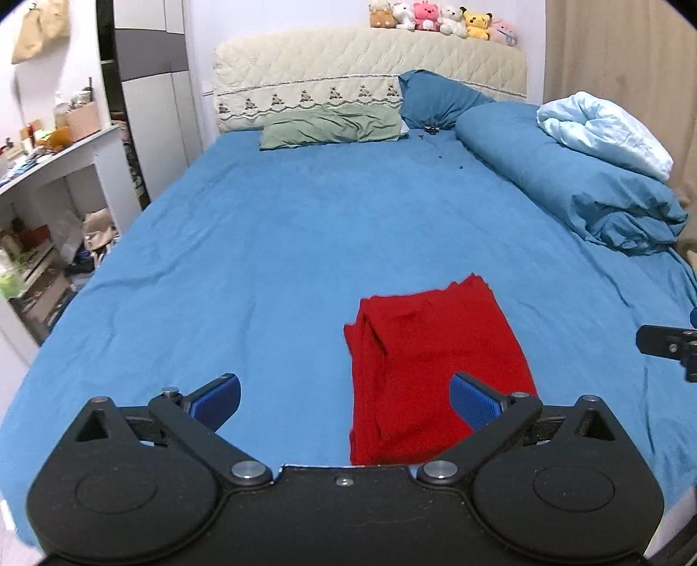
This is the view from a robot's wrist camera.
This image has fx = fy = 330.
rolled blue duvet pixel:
[579, 183]
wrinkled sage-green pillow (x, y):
[331, 129]
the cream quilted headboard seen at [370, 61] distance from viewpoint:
135.9 cm.
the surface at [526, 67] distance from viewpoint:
134.5 cm.
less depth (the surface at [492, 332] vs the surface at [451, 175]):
The surface at [492, 332].
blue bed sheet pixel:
[282, 244]
